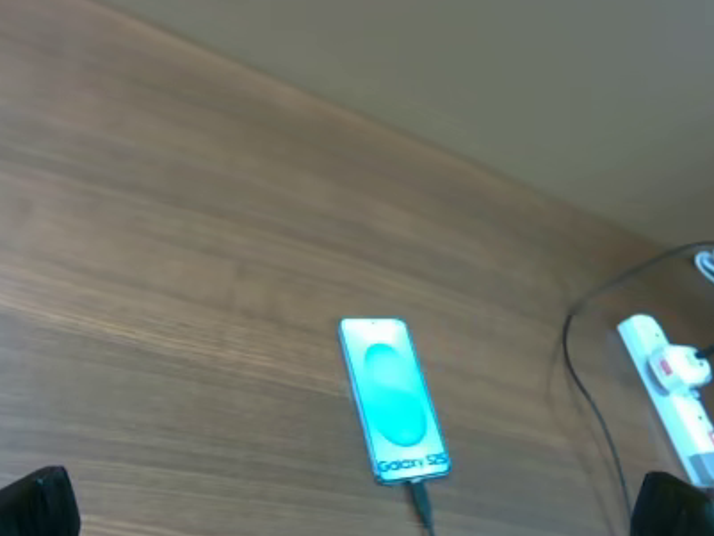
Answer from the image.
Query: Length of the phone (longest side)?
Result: 14.2 centimetres
